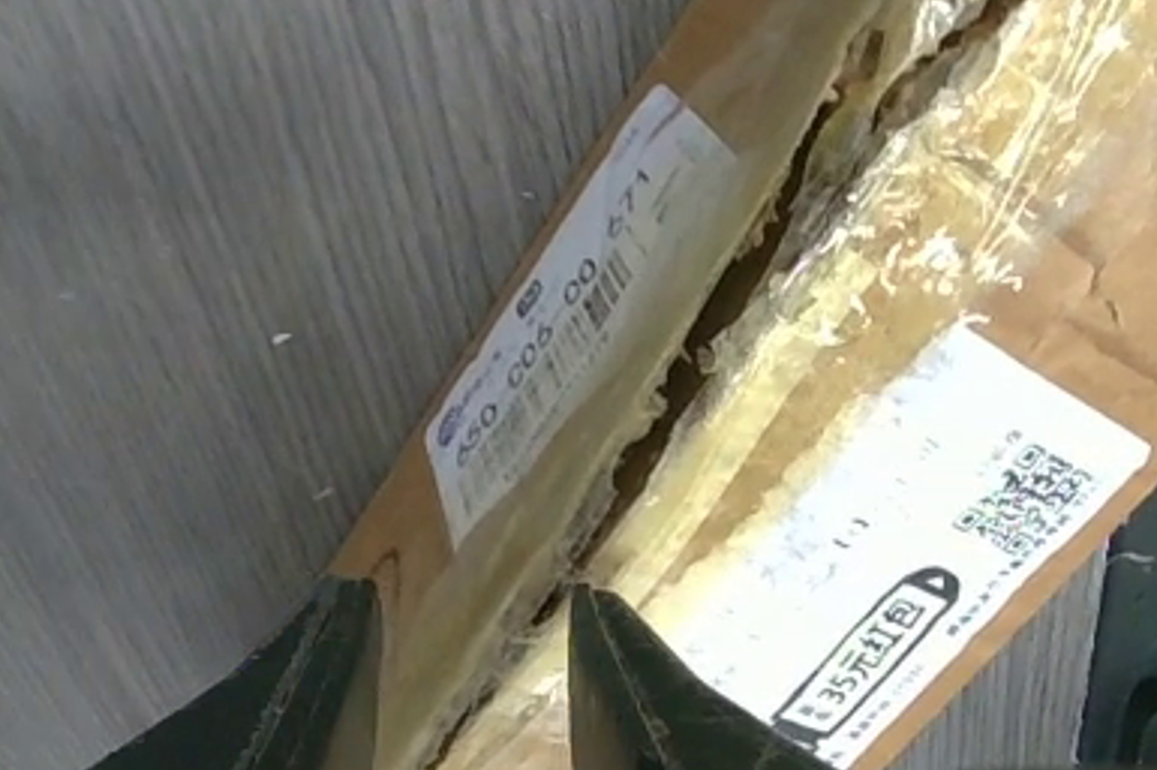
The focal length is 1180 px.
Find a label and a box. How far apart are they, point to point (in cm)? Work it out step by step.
Label: at (557, 335), depth ≈ 18.2 cm
Box: at (1056, 85), depth ≈ 12.8 cm
Difference across the image ≈ 5.6 cm
Depth difference = 18.2 − 12.8 = 5.4 cm
Distance = √(difference across the image² + depth difference²) = √(5.6² + 5.4²) = 7.8 cm
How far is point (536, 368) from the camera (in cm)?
18.4
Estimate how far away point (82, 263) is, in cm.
19.3
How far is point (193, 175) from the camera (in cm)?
18.9
